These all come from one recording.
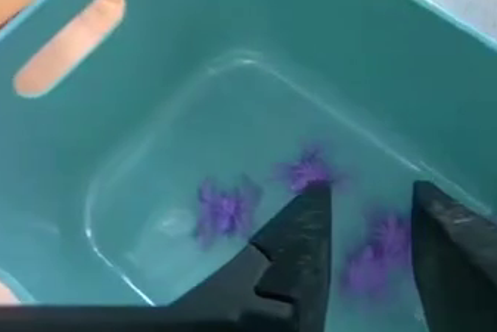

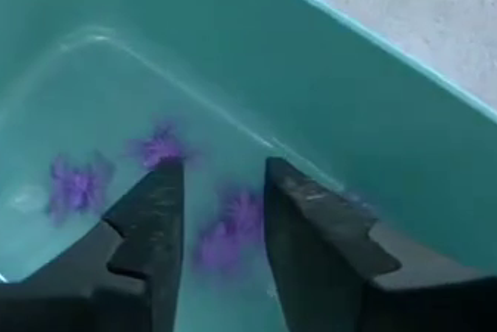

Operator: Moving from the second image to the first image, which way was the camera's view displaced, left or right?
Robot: Left.
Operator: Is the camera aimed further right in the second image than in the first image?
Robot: Yes.
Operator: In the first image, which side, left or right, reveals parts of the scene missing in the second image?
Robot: Left.
